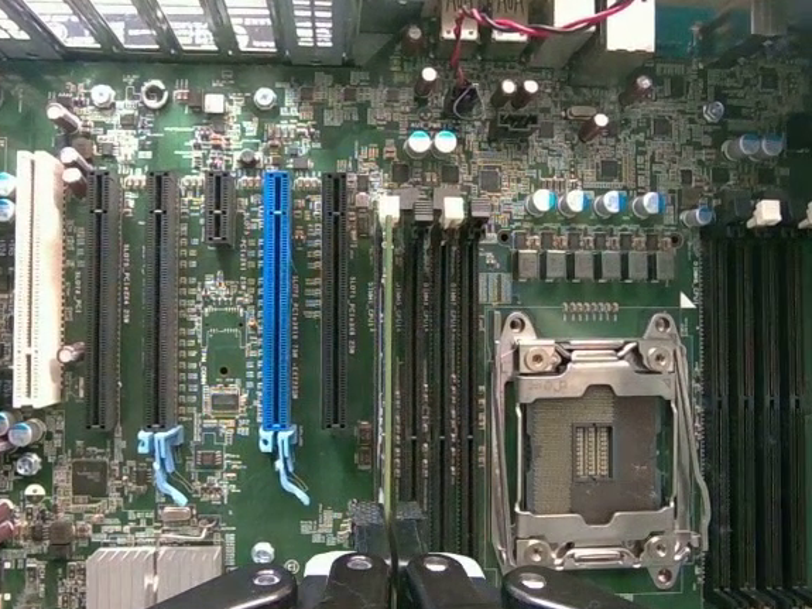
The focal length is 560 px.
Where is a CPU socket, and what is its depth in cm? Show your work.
Position in the image: (596, 447)
Opposite edges: (599, 566), (601, 339)
Span in the image = sqrt((601 - 599)**2 + (566 - 339)**2) = 227 px
True span ~ 8.3 cm
Distance = focal length * true span / span in the image = 560 * 8.3 / 227 = 20.5 cm
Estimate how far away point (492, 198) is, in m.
0.207
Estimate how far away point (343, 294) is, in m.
0.200
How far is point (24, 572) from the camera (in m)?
0.194
